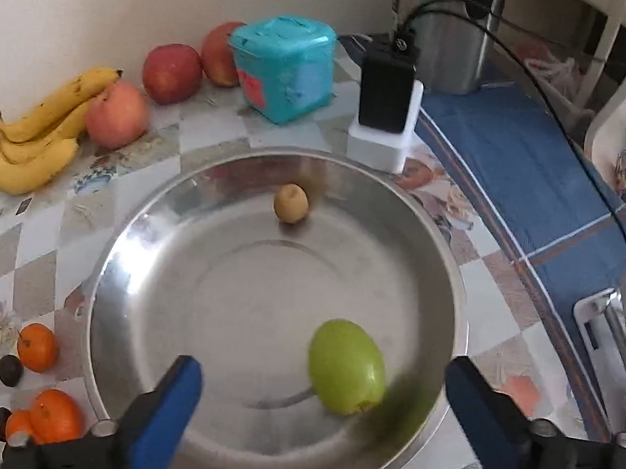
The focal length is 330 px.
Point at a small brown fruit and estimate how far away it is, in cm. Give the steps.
Location: (290, 200)
Opposite edges: (291, 184), (291, 223)
Size in the image = 223 − 184 = 39 px
Actual size ≈ 2.8 cm
Distance = focal length × actual size / size in the image = 330 × 2.8 / 39 = 23.7 cm
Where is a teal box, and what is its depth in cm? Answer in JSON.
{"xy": [284, 56], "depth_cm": 23.0}
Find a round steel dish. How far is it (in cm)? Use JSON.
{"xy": [203, 274], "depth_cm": 22.2}
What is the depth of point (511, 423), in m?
0.067
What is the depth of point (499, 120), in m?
0.305
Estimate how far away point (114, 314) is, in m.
0.190
